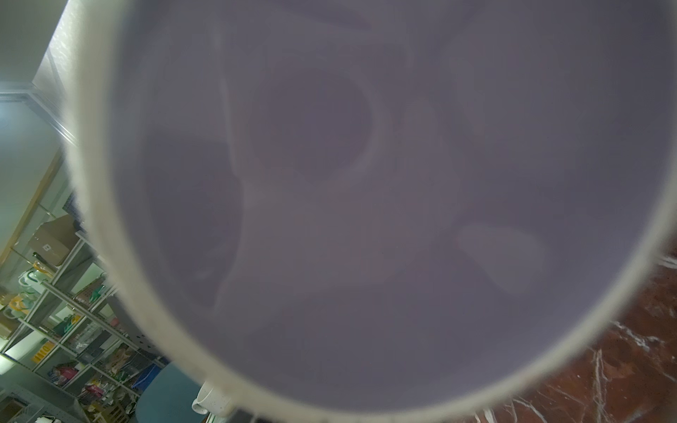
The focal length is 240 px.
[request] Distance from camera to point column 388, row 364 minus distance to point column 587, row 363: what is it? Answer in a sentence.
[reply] My estimate is -21.6 cm.
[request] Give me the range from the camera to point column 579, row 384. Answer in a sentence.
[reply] It's roughly 28.6 cm from the lens.
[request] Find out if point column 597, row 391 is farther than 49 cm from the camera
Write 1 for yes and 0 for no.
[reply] 0
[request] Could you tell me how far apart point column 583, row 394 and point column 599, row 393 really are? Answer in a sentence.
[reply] It comes to 1.4 cm.
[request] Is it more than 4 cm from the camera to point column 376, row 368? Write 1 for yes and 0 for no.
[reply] 1
